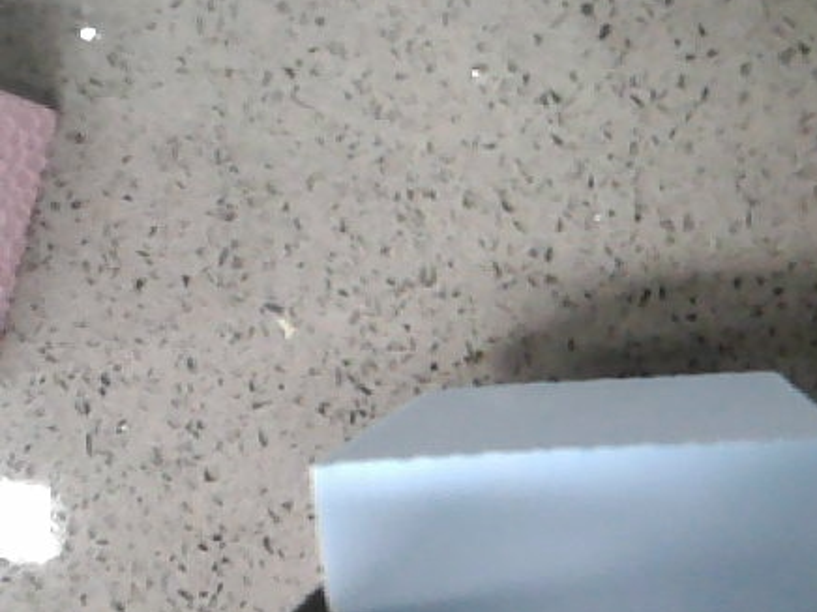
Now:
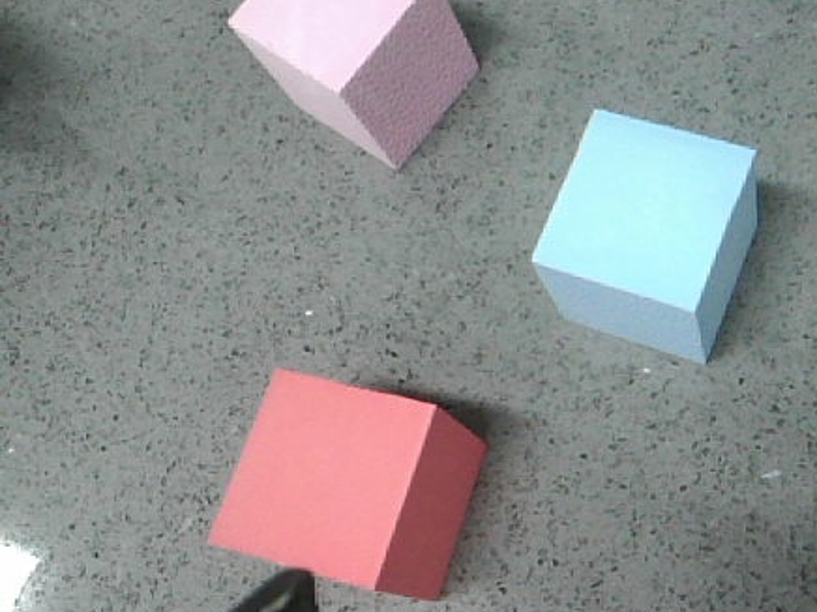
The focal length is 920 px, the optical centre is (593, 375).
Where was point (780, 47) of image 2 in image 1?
out of view
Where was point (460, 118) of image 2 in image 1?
[60, 239]
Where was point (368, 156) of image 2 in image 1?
out of view
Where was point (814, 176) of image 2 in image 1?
out of view
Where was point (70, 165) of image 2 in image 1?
out of view
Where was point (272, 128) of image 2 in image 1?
out of view
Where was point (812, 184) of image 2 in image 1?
out of view
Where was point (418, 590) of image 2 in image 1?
out of view
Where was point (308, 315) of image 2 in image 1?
out of view
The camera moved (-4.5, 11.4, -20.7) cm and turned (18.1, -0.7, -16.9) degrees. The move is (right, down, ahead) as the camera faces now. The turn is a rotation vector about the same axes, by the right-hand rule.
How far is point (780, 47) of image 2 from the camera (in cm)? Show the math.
Match in image 1: out of view, so can't triangulate
Estimated depth ≈ 38.7 cm
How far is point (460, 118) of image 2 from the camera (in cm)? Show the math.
Match in image 1: (60, 239)
Lens distortion: small
Corrected for the turn = (60, 239) rotated by (-18.1, 0.7, 16.9) degrees = (105, 383)
Parallax in x = 105 − 460 = -355 px
Pixels from centre = 105 − 593 = -488 px
Depth = (focal length × move right − pixels from centre × move ahead) ÷ parallax = (920 × (-4.5) − (-488) × (-20.7)) ÷ (-355) = (-4140 − 10101.6) ÷ (-355) = -14241.6 ÷ (-355) = 40.1 cm
